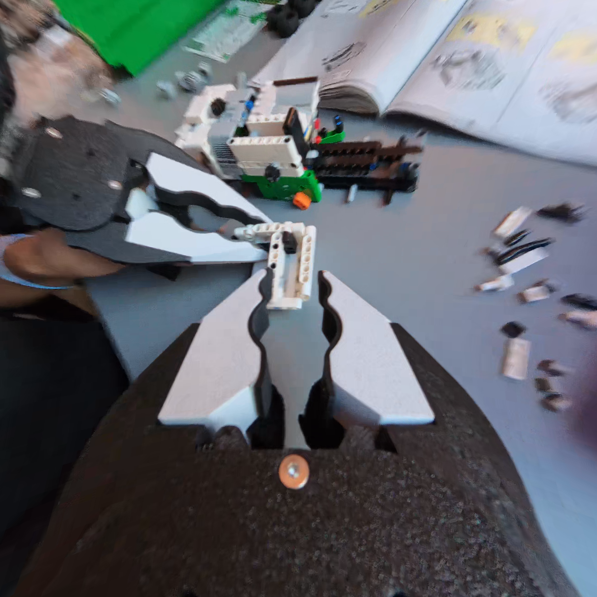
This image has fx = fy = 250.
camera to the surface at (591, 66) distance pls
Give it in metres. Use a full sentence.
The surface at (591, 66) appears at a camera distance of 0.202m.
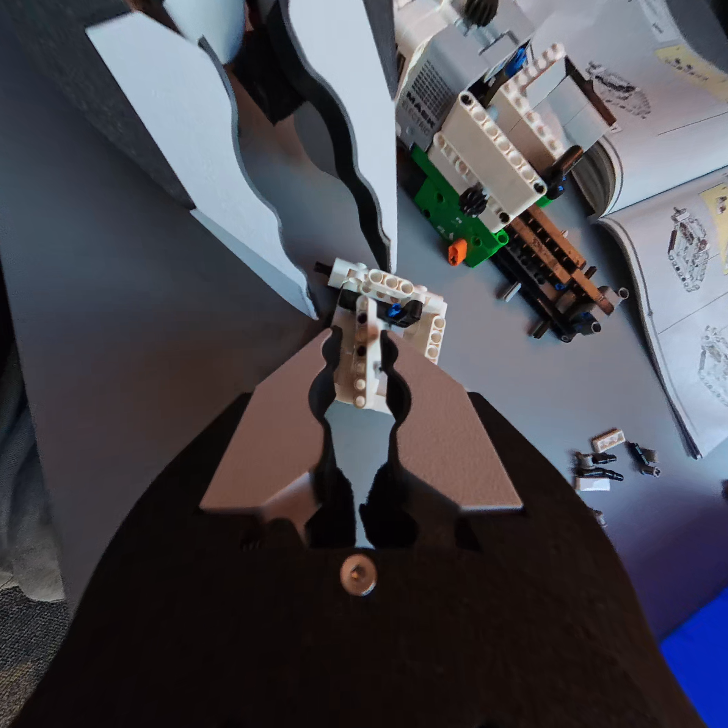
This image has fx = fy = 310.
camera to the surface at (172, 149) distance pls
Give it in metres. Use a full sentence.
The surface at (172, 149) appears at a camera distance of 0.088m.
